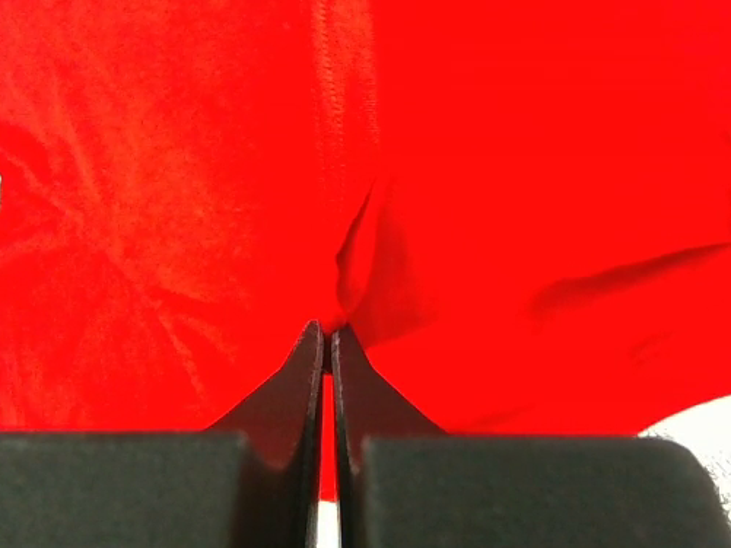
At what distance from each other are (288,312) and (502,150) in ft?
0.363

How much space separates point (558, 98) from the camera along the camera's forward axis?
0.579ft

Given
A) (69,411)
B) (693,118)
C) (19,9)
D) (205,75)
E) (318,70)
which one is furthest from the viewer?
(69,411)

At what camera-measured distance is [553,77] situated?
0.575ft

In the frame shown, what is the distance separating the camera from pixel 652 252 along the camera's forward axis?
17.8cm

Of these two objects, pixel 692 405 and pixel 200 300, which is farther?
pixel 200 300

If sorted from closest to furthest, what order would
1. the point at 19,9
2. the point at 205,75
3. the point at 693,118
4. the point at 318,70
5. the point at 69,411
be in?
the point at 693,118, the point at 318,70, the point at 205,75, the point at 19,9, the point at 69,411

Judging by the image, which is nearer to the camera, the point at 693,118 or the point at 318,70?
the point at 693,118

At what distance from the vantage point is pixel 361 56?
0.627 ft

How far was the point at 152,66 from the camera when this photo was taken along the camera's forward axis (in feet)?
0.770

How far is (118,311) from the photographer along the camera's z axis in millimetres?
281

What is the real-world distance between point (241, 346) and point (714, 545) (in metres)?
0.238

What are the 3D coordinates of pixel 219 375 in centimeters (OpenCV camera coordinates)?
(-6.8, 4.7, 26.5)

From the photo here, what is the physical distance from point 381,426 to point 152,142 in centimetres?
20.5

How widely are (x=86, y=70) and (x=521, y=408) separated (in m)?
0.232

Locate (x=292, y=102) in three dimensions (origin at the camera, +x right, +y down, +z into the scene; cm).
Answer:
(-2.8, -6.5, 21.4)

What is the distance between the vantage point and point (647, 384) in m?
0.190

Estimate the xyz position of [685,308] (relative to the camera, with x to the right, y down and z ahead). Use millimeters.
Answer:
(98, 10, 180)

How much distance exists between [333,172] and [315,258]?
1.54 inches

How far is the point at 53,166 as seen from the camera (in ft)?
0.887

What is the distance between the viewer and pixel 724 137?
163mm

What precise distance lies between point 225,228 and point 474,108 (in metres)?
0.117

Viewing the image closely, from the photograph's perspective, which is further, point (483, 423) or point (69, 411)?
point (69, 411)
